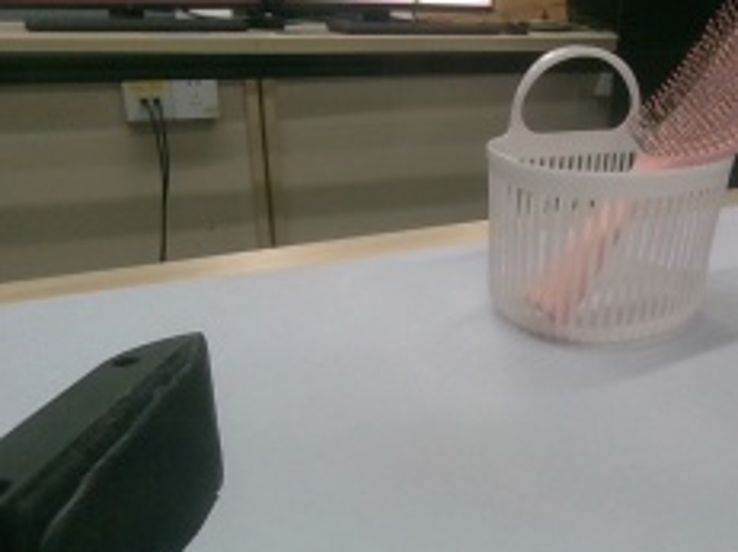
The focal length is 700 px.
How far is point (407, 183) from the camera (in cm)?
162.7
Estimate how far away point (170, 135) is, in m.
1.35
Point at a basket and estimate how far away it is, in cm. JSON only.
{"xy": [599, 224], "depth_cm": 32.9}
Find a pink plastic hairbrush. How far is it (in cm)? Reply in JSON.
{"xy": [720, 100], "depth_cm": 36.5}
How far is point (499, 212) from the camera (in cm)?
35.7
